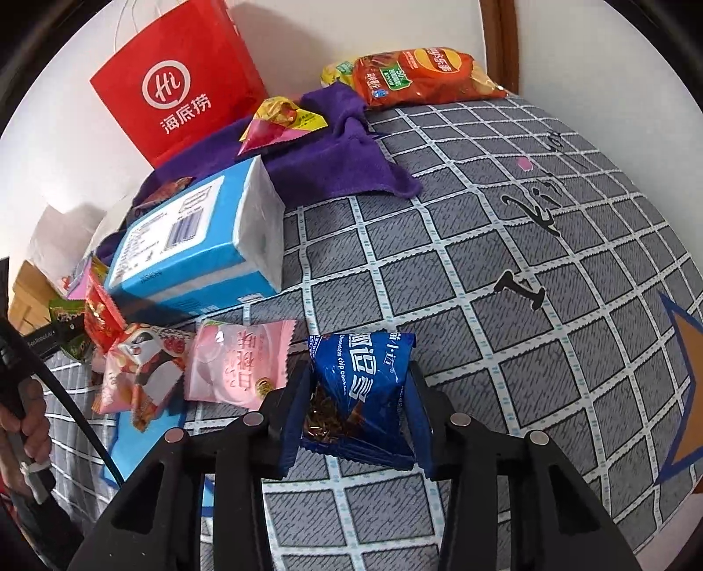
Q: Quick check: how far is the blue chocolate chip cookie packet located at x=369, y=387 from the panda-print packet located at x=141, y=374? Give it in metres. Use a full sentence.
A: Between the blue chocolate chip cookie packet located at x=369, y=387 and the panda-print packet located at x=141, y=374, the distance is 0.135 metres.
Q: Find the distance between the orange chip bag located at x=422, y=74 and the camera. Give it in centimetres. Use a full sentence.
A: From the lens, the orange chip bag located at x=422, y=74 is about 25.1 centimetres away.
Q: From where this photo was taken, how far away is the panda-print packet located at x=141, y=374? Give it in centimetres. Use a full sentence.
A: The panda-print packet located at x=141, y=374 is at a depth of 11.9 centimetres.
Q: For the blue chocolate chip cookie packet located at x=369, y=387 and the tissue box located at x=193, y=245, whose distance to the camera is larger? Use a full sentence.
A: Checking the blue chocolate chip cookie packet located at x=369, y=387 against the tissue box located at x=193, y=245, the farther from the camera turns out to be the tissue box.
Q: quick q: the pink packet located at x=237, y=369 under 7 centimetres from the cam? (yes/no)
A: no
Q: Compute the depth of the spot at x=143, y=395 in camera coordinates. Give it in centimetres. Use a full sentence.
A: From the viewpoint of this photo, the spot at x=143, y=395 is 11.5 centimetres away.
